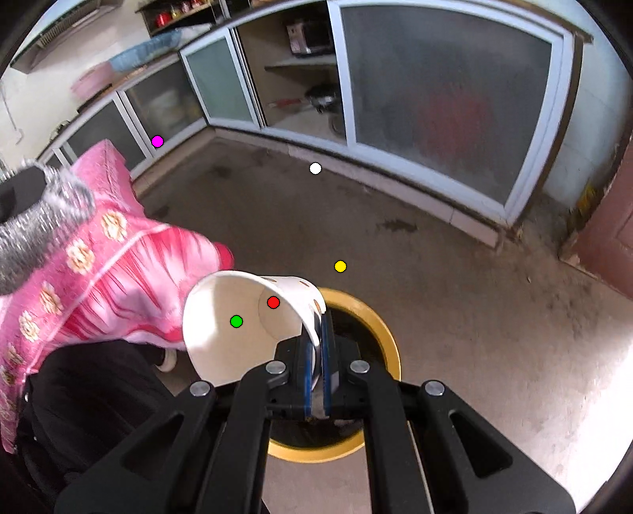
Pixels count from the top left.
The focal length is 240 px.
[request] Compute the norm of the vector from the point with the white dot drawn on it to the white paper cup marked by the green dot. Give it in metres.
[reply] 0.991 m.
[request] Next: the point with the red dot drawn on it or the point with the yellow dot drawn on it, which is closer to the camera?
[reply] The point with the red dot drawn on it.
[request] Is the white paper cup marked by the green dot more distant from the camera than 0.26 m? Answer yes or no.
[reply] No.
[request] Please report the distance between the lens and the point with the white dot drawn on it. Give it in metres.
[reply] 1.028 m.
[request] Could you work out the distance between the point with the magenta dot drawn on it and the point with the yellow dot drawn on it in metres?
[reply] 1.440 m.
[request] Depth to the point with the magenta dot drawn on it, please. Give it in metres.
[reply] 1.203 m.
